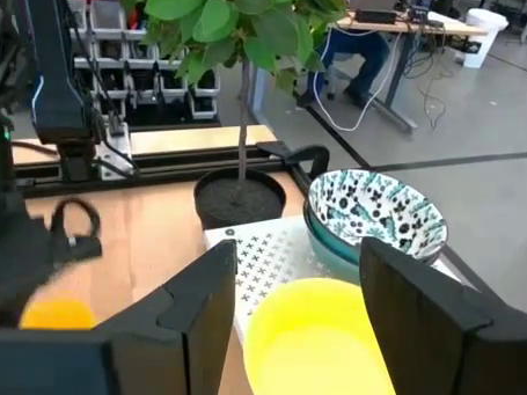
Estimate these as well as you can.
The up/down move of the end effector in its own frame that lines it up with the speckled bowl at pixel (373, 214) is 3.9in down.
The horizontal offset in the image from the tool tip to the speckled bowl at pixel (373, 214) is 4.0in to the right.
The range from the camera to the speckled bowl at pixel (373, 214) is 14.6in.
